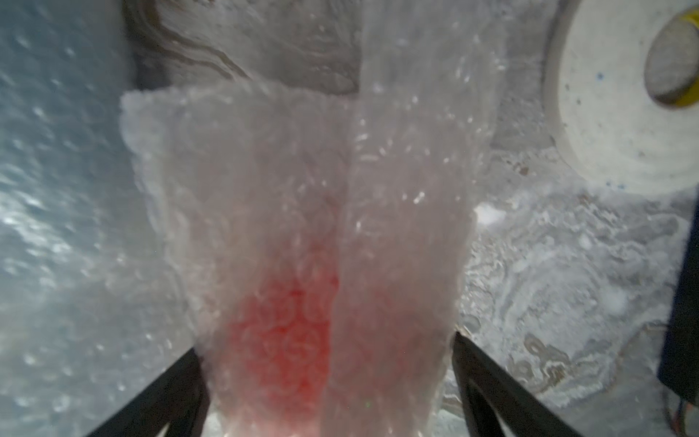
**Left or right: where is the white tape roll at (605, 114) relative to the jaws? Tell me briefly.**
I'm going with right.

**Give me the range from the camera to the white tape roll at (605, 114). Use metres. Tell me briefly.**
About 0.128 m.

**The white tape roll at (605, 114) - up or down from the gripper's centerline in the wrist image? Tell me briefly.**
It's up.

